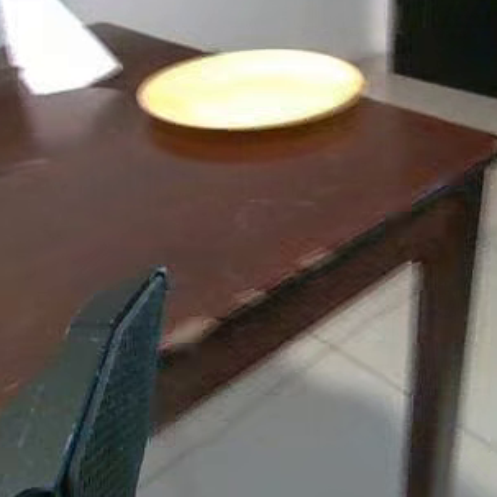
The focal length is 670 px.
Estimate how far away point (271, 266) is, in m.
0.399
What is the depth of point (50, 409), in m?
0.075
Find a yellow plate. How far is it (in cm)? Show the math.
Position in the image: (304, 76)
Edges: (138, 95), (362, 84)
Size in pixels = sqrt((362 - 138)**2 + (95 - 84)**2) = 224 px
True size ~ 21.3 cm
Distance = focal length * true size / size in pixels = 670 * 21.3 / 224 = 63.7 cm
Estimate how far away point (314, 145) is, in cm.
55.0
